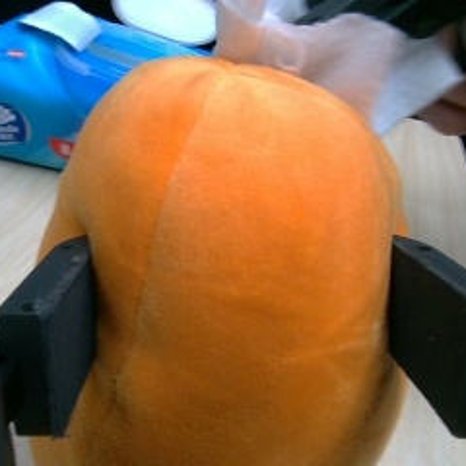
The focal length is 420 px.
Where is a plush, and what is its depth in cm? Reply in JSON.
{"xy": [237, 224], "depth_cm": 7.2}
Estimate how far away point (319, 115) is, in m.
0.08
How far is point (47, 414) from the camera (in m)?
0.07
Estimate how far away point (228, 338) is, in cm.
7.3
